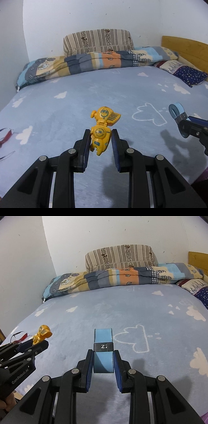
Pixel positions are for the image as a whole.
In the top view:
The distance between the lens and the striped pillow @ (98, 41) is 90cm.
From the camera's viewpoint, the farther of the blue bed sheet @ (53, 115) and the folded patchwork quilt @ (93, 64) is the folded patchwork quilt.
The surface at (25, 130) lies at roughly 29cm from the camera.
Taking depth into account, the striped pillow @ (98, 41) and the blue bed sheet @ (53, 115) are 91cm apart.
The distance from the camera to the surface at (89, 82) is 61cm.
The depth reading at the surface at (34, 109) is 42cm.
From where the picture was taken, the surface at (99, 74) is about 72cm away.
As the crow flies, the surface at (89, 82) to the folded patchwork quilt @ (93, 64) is 28cm.
